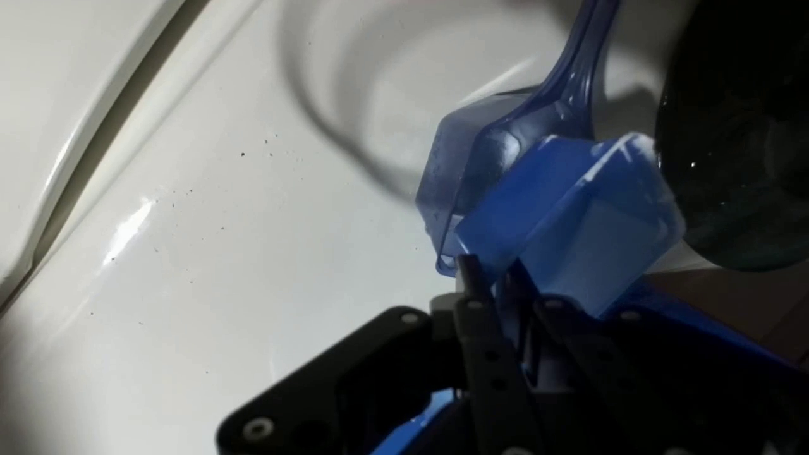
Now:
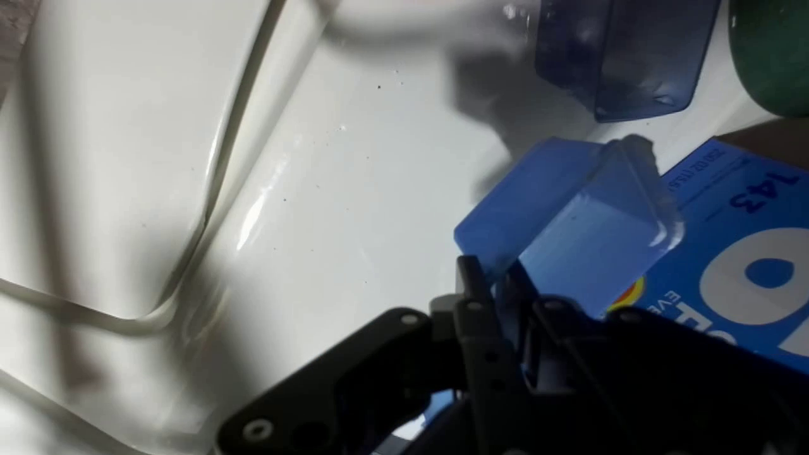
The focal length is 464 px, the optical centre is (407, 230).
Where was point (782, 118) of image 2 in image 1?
[719, 269]
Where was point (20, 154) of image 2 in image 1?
out of view
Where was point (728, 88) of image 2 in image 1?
hidden
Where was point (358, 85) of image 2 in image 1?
[218, 149]
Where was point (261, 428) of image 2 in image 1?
on the gripper
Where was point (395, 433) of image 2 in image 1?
moved
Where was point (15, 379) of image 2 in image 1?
out of view
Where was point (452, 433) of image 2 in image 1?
on the gripper
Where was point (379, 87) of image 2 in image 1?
[243, 156]
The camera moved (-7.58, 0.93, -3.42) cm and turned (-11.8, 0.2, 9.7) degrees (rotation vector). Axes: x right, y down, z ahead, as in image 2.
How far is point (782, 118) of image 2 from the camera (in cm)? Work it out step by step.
Match in image 1: (719, 269)
Lens distortion: small
With the camera's turn undone = (719, 269) rotated by (11.8, -0.2, -9.7) degrees = (716, 120)
Disparity in x = 716 - 782 = -66 px
Pixels from centre = 716 - 407 = 309 px
Depth = (focal length * move right - pixels from centre * move ahead) / disparity = (464 * (-7.58) - 309 * (-3.42)) / (-66) = (-3517.12 - (-1056.78)) / (-66) = -2460.34 / (-66) = 37.3 cm
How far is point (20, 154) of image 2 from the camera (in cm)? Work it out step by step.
Match in image 1: out of view, so can't triangulate
Depth by eye ≈ 25.6 cm
